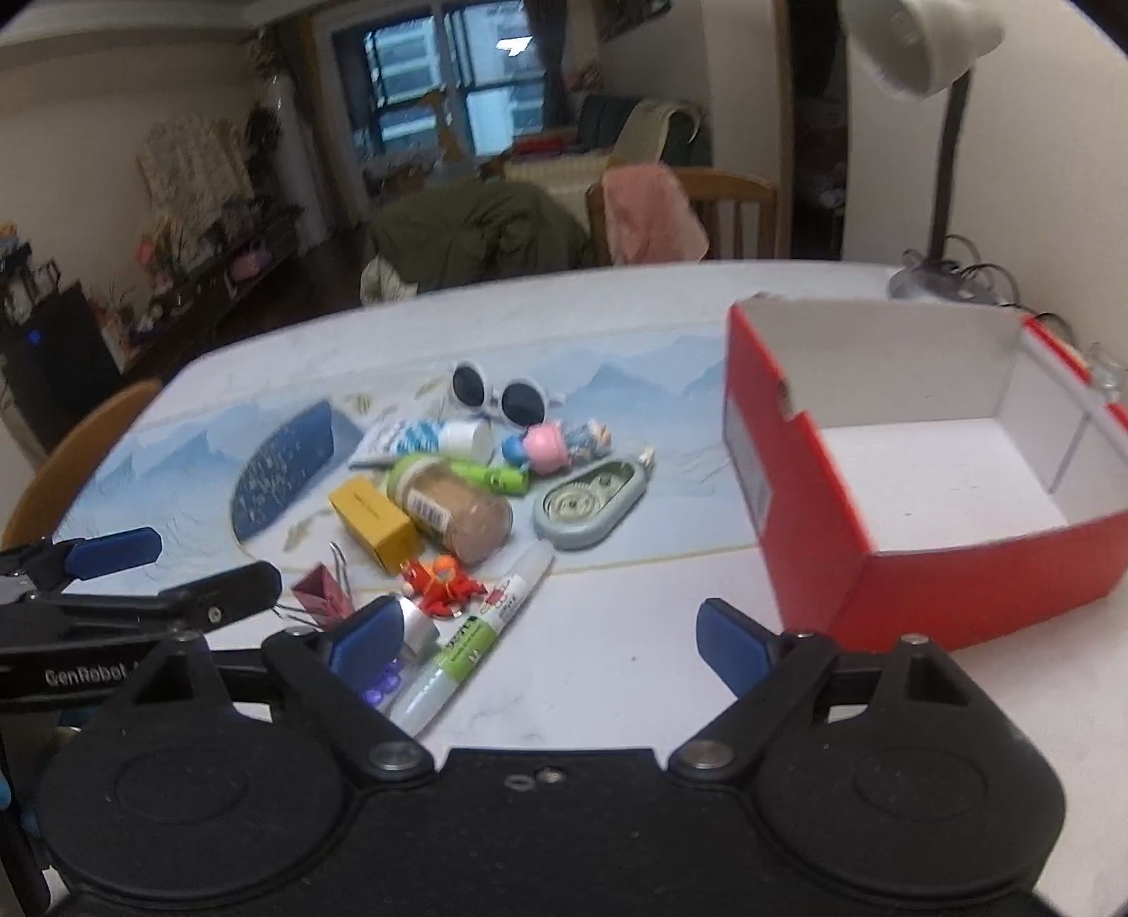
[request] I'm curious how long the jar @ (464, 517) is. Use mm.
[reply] 87 millimeters.
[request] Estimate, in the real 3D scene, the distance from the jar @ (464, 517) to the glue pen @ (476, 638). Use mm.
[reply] 73 millimeters.
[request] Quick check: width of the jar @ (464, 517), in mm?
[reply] 40 millimeters.
